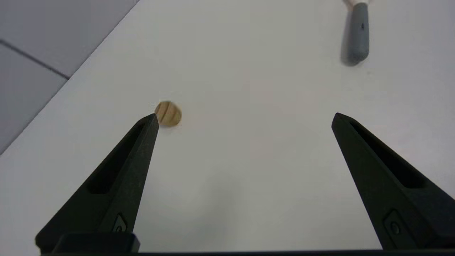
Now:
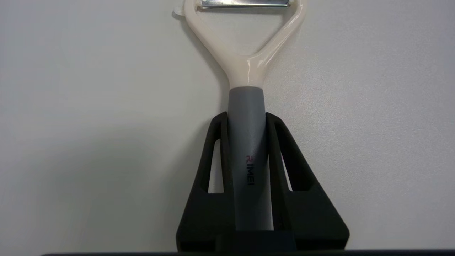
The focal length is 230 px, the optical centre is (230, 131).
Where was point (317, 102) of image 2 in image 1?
[394, 24]
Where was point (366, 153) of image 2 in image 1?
[415, 47]
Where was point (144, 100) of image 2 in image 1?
[318, 13]
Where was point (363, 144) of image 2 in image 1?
[414, 43]
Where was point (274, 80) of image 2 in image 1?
[375, 14]
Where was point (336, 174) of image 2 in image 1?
[397, 52]
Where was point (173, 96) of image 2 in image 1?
[330, 14]
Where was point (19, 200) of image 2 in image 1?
[264, 38]
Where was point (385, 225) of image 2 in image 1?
[419, 77]
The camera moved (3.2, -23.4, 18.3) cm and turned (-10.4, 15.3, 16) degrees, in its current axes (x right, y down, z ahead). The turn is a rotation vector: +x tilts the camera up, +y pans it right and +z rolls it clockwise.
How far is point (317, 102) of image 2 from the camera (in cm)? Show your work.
In image 1: (394, 24)
Lens distortion: small
Without the rotation = (394, 24) rotated by (10.4, -15.3, -16) degrees = (289, -48)
Parallax in y = -48 - 102 = -150 px
Pixels from centre = -48 - 131 = -179 px
Depth = (focal length * move down - pixels from centre * move ahead) / parallax = (230 * (-23.4) - (-179) * 18.3) / (-150) = (-5382 - (-3275.7)) / (-150) = -2106.3 / (-150) = 14.0 cm
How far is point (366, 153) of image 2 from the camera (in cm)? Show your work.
In image 1: (415, 47)
Lens distortion: small
Without the rotation = (415, 47) rotated by (10.4, -15.3, -16) degrees = (311, -26)
Parallax in y = -26 - 153 = -179 px
Pixels from centre = -26 - 131 = -157 px
Depth = (focal length * move down - pixels from centre * move ahead) / parallax = (230 * (-23.4) - (-157) * 18.3) / (-179) = (-5382 - (-2873.1)) / (-179) = -2508.9 / (-179) = 14.0 cm
